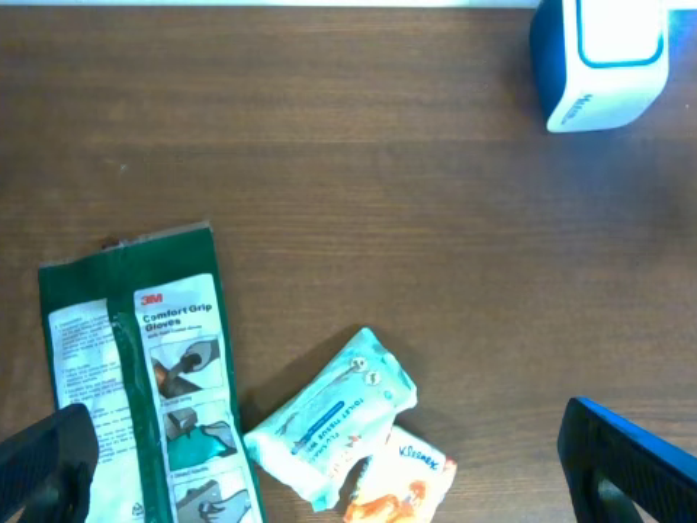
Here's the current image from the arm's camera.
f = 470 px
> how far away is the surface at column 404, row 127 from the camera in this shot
Maybe 42.7 cm.
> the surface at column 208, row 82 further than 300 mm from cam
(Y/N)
Y
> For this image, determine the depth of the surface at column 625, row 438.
About 7.9 cm.
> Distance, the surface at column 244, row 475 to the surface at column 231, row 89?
I'd say 32.0 cm.
